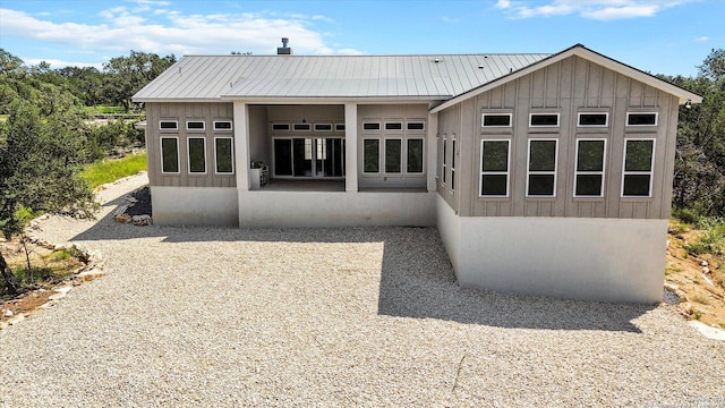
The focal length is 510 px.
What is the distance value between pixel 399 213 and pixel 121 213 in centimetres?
901

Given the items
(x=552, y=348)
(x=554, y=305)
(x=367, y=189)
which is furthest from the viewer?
(x=367, y=189)

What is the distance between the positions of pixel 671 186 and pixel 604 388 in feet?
16.8

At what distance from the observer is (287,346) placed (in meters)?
7.52

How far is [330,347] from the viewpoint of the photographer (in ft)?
24.6

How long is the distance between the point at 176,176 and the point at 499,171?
9.98m

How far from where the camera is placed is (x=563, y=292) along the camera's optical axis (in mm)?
10289

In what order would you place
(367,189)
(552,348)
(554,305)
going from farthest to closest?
(367,189) > (554,305) > (552,348)

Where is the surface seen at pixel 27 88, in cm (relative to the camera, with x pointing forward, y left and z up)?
(2827, 1862, 640)

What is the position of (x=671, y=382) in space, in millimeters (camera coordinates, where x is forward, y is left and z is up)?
(6699, -4070, -2352)

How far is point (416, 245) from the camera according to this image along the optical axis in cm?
1291

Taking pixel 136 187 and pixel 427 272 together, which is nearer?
pixel 427 272

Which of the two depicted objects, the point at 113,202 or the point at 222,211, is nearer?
the point at 222,211

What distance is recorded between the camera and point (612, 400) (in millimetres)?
6180

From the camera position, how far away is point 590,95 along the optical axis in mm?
9672

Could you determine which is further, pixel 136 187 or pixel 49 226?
pixel 136 187

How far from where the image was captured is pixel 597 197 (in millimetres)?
9891

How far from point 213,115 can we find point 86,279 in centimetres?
634

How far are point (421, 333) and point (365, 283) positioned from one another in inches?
96.9

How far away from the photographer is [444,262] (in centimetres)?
1176

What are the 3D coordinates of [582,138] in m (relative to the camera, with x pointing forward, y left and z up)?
(9.81, -4.25, 1.26)

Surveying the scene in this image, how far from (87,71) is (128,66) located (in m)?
32.0

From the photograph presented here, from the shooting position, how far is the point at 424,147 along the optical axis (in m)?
15.6
